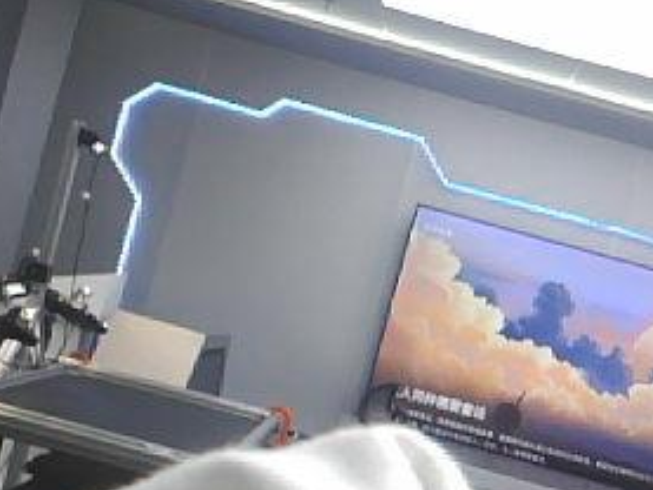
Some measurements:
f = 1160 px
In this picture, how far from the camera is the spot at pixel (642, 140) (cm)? approximately 529.9 centimeters
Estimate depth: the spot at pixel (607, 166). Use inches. approximately 207.5 inches
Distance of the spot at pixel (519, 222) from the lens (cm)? approximately 518.4 centimeters
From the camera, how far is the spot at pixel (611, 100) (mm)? approximately 5138 millimeters
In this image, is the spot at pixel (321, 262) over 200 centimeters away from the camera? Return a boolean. true
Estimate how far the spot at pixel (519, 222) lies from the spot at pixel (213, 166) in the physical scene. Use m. approximately 1.384 meters
